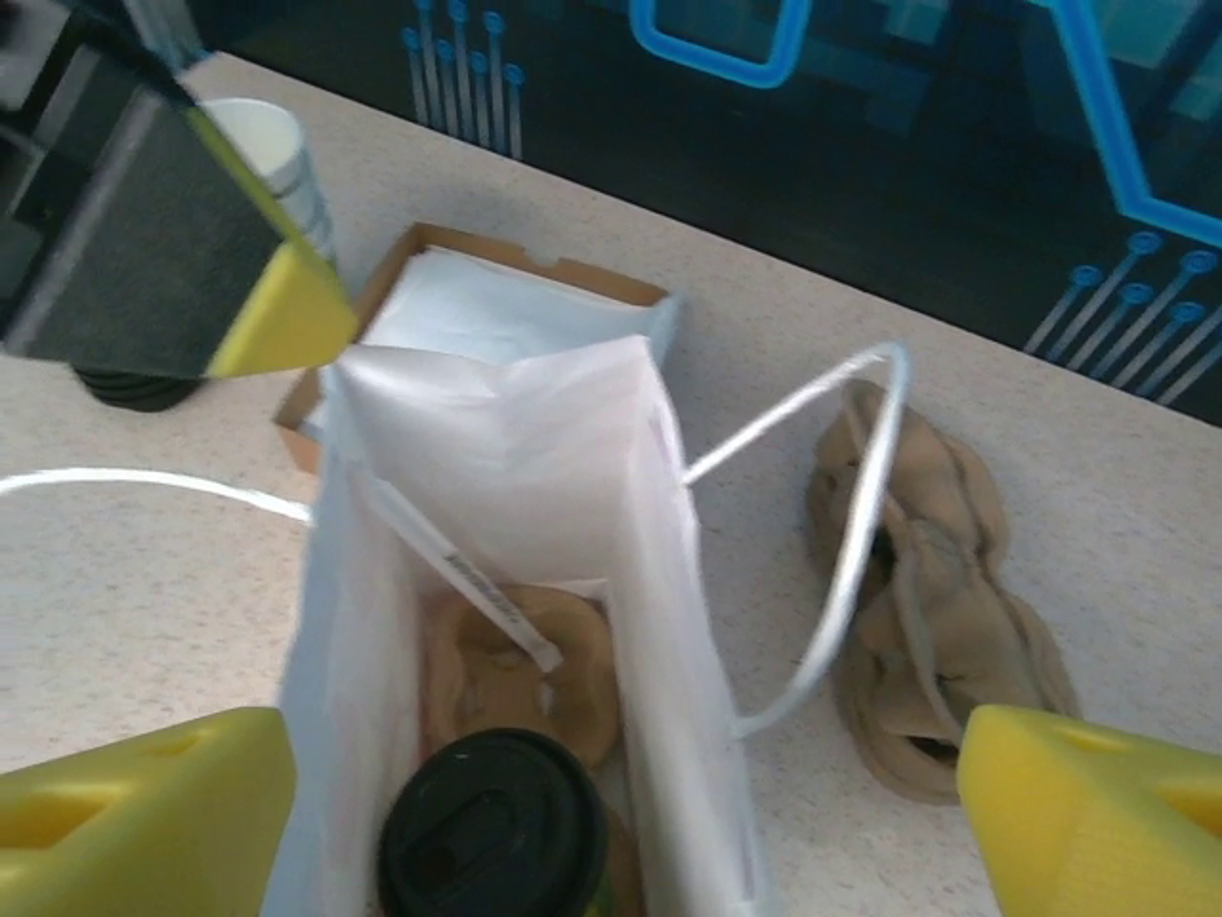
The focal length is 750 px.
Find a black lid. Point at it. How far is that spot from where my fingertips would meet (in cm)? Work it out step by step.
Where the fingertips would meet: pixel (624, 744), depth ~ 9.3 cm
Black lid: pixel (493, 830), depth ~ 27.7 cm
Forward = object depth - fingertip depth = 27.7 - 9.3 = 18.4 cm
Right of the fingertips ~ -4.6 cm
Down from the fingertips ~ 10.1 cm
Straight-line distance = sqrt(forward**2 + right**2 + down**2) = sqrt(18.4**2 + (-4.6)**2 + 10.1**2) = 21.5 cm
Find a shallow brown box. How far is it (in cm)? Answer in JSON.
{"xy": [592, 277], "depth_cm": 57.8}
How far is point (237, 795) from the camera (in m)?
0.082
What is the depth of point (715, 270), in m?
0.661
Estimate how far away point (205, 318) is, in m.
0.159
